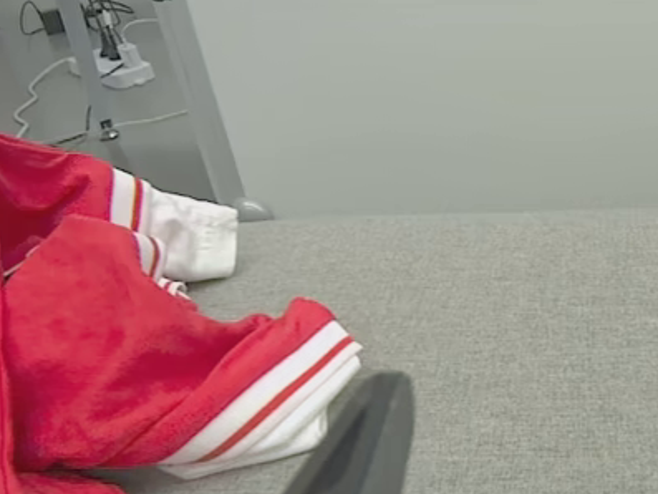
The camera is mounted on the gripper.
<question>Please compute the straight-line distance between the spot at x=363, y=468 and the spot at x=554, y=242.
[a] 117.2 cm
[b] 35.0 cm
[c] 78.4 cm
[d] 52.4 cm</question>
<answer>b</answer>
<question>Roughly how far is the spot at x=280, y=289 from the spot at x=191, y=446 in the actual scene?
[a] 3.2 cm
[b] 13.6 cm
[c] 6.6 cm</question>
<answer>b</answer>
<question>Say the depth of the spot at x=191, y=446.
[a] 12.9 cm
[b] 30.0 cm
[c] 19.7 cm
[d] 8.5 cm</question>
<answer>b</answer>
<question>How far does the spot at x=280, y=289 lie from the point of view of this shot?
[a] 159.9 cm
[b] 82.3 cm
[c] 42.3 cm</question>
<answer>c</answer>
<question>What's nearer the camera in this picture, the spot at x=363, y=468 or the spot at x=445, y=305?
[a] the spot at x=445, y=305
[b] the spot at x=363, y=468</question>
<answer>b</answer>
